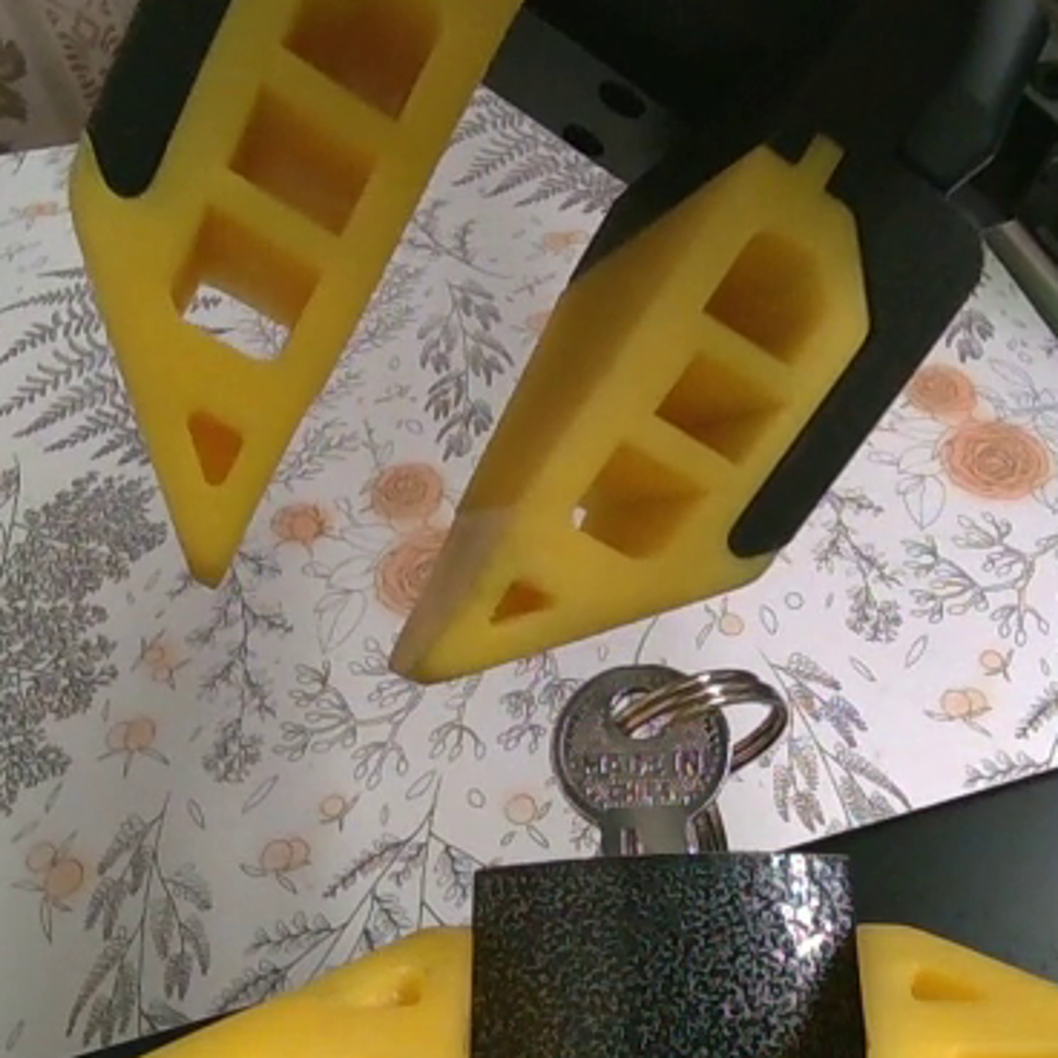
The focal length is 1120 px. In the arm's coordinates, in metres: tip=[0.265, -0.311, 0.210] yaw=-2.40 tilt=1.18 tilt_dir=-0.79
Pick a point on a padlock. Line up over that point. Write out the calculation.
Padlock: pixel (665, 1039)
Spot straight below the gripper: (666, 989)
Error right in the picture ≈ 0.001 m
Error up in the picture ≈ -0.008 m
Picture right, in the arm's axes = (cos(yaw), sin(yaw)) = (cos(-2.40), sin(-2.40)) = (-0.737, -0.675)
Picture up, in the arm's axes = (-sin(yaw), cos(yaw)) = (0.675, -0.737)
Move = error right × picture right + error up × picture up = 0.001 × (-0.737, -0.675) + (-0.008) × (0.675, -0.737) = (-0.006, 0.005) m
Target = tip + move = (0.265, -0.311) + (-0.006, 0.005) = (0.259, -0.306) m
Distance to move = √((-0.006)² + 0.005²) = 0.008 m
Lined up before the move (within 0.02 m)? 0.008 < 0.02, so yes
